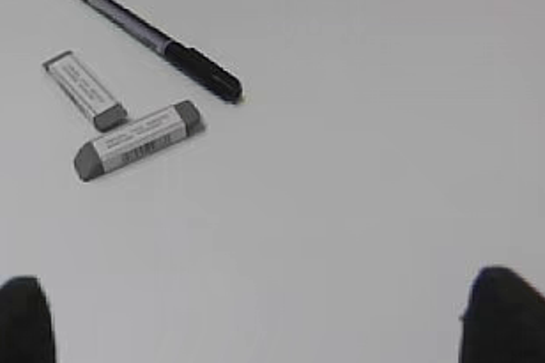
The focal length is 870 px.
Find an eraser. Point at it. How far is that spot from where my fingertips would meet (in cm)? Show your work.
Where the fingertips would meet: at (262, 339), depth ≈ 12.1 cm
Eraser: at (163, 128), depth ≈ 42.2 cm
Forward = object depth - fingertip depth = 42.2 - 12.1 = 30.1 cm
Right of the fingertips ≈ -5.1 cm
Down from the fingertips ≈ -3.9 cm
Straight-line distance = √(forward² + right² + down²) = √(30.1² + (-5.1)² + (-3.9)²) = 30.8 cm
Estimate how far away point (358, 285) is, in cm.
37.9
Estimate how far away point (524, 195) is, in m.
0.406
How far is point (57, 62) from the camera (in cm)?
45.0
